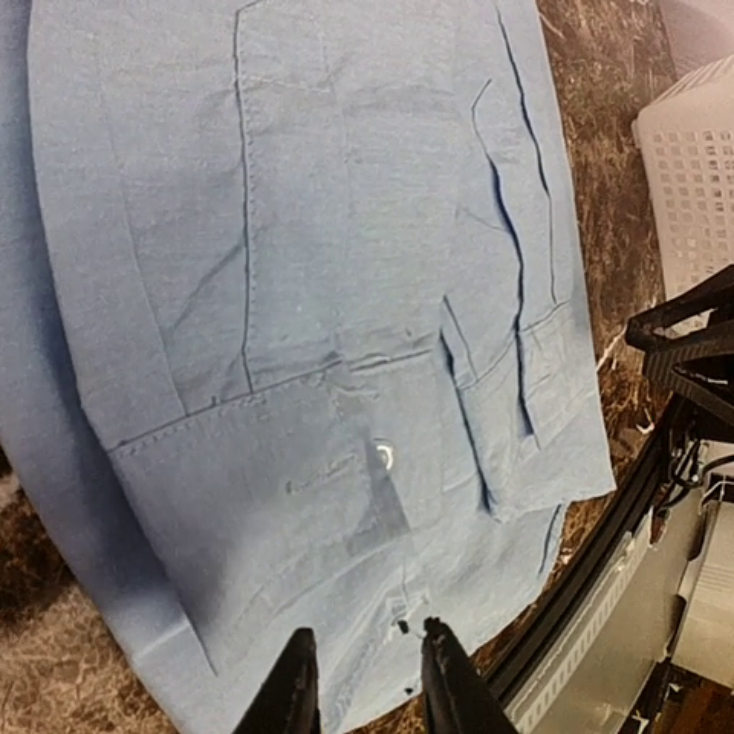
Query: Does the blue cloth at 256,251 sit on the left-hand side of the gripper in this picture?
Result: yes
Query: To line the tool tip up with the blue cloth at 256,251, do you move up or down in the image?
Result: up
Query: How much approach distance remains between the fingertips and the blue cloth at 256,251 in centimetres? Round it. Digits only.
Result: 6
